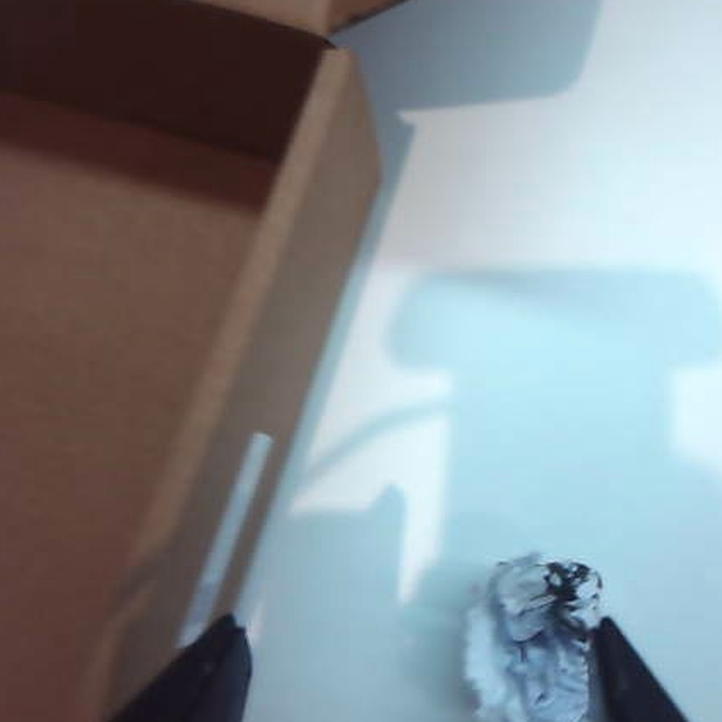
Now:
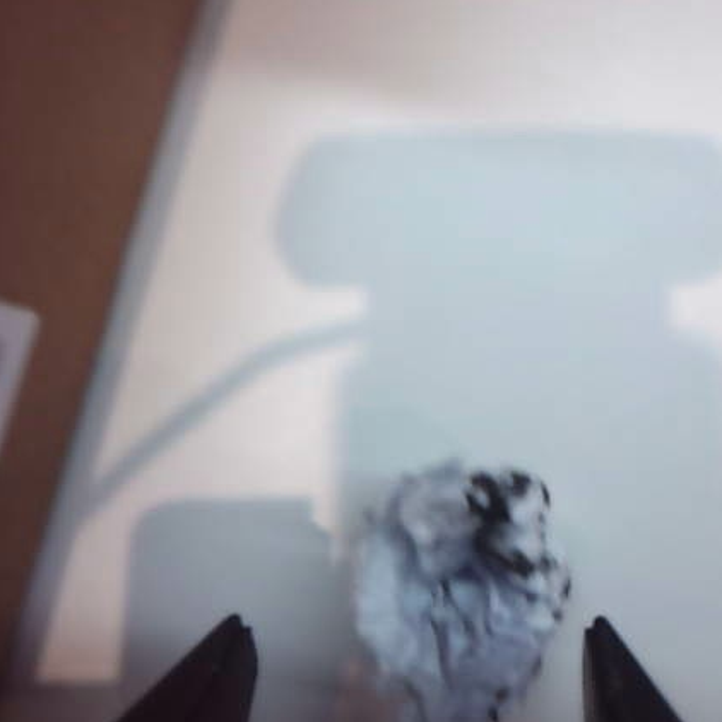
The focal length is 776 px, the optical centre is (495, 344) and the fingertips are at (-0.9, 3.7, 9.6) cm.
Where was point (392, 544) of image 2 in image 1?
[490, 613]
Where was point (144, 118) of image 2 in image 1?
[330, 299]
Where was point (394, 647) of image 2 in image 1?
[490, 689]
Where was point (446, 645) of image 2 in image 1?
[525, 691]
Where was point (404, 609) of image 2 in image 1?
[496, 662]
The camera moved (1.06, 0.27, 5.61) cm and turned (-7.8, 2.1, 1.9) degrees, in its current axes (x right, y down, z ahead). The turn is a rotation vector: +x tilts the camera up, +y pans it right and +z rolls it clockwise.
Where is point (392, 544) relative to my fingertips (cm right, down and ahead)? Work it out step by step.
Same point in image 1: (490, 613)
Lens distortion: small
Without the rotation = (490, 613) rotated by (7.8, -2.1, -1.9) degrees = (469, 500)
Shift in x = 469 − 392 = 77 px
Pixels from centre = 469 − 495 = -26 px
Depth = (focal length × move right − pixels from centre × move ahead) ÷ shift = (776 × 1.06 − (-26) × 5.61) ÷ 77 = (822.56 − (-145.86)) ÷ 77 = 968.42 ÷ 77 = 12.6 cm
Right of the camera = (x − centre x) × depth ÷ focal length = (392 − 495) × 12.6 ÷ 776 = -1.7 cm
Down from the camera = (y − centre y) × depth ÷ focal length = (544 − 344) × 12.6 ÷ 776 = 3.2 cm
Offset = (right, down, depth) − fingertips = (-1.7, 3.2, 12.6) − (-0.9, 3.7, 9.6) = (-0.8, -0.5, 3.0) cm
Between the fingers? no
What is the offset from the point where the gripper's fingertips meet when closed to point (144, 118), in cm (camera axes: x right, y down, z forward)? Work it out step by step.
Same point in image 1: (330, 299)
Lens distortion: small
Without the rotation = (330, 299) rotated by (7.8, -2.1, -1.9) degrees = (294, 197)
Shift in x = 294 − 144 = 150 px
Pixels from centre = 294 − 495 = -201 px
Depth = (focal length × move right − pixels from centre × move ahead) ÷ shift = (776 × 1.06 − (-201) × 5.61) ÷ 150 = (822.56 − (-1127.61)) ÷ 150 = 1950.17 ÷ 150 = 13.0 cm
Right of the camera = (x − centre x) × depth ÷ focal length = (144 − 495) × 13.0 ÷ 776 = -5.9 cm
Down from the camera = (y − centre y) × depth ÷ focal length = (118 − 344) × 13.0 ÷ 776 = -3.8 cm
Offset = (right, down, depth) − fingertips = (-5.9, -3.8, 13.0) − (-0.9, 3.7, 9.6) = (-5.0, -7.5, 3.4) cm
Between the fingers? no
